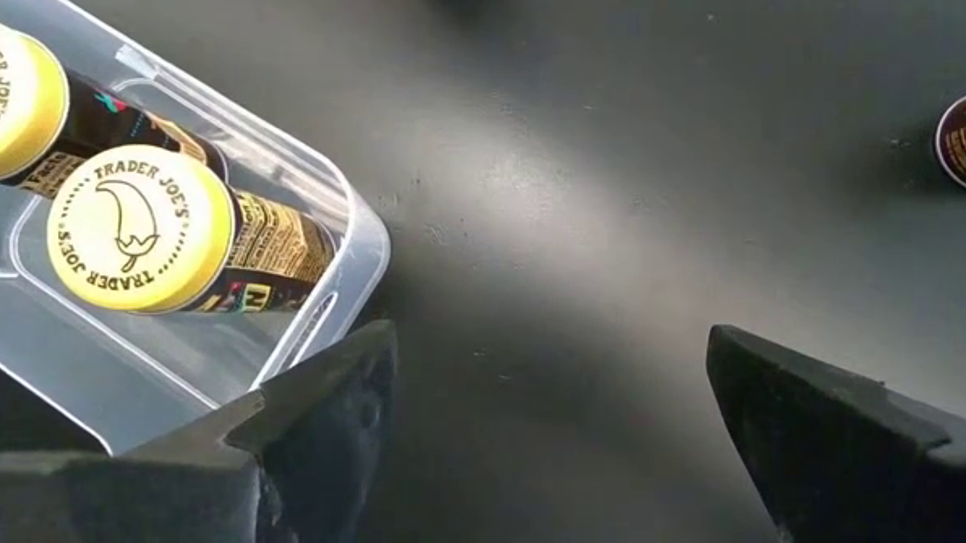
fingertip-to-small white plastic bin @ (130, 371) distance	9.3 inches.
